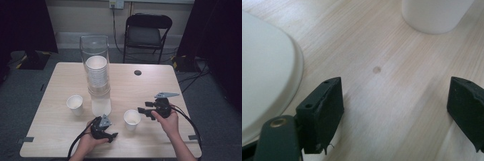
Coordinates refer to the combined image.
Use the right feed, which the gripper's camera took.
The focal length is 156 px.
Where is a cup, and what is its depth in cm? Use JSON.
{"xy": [437, 8], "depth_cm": 11.9}
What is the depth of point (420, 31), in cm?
14.3
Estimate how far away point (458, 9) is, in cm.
11.9
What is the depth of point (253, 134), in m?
0.10
